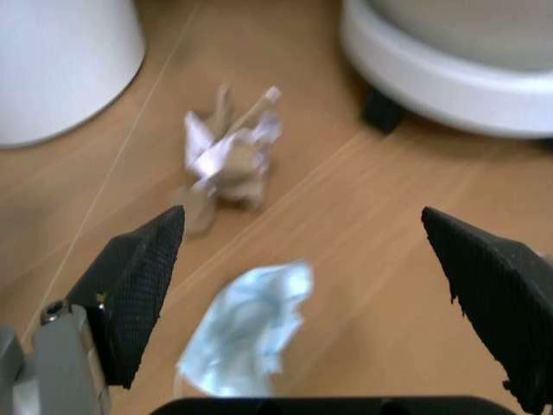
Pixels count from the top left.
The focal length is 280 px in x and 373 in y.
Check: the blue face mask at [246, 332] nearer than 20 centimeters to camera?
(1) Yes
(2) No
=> 2
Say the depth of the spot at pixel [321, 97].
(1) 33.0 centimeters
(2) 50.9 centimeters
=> 2
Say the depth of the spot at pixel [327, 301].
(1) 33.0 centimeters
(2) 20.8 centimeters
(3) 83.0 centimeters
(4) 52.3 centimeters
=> 1
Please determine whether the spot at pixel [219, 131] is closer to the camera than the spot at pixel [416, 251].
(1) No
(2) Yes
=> 1
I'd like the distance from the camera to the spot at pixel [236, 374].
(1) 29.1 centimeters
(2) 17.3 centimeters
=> 1
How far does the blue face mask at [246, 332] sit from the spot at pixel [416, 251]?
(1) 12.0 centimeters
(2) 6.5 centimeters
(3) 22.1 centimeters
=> 3
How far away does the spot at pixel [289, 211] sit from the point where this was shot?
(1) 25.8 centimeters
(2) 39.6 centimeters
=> 2
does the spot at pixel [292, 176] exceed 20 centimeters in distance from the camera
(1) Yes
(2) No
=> 1
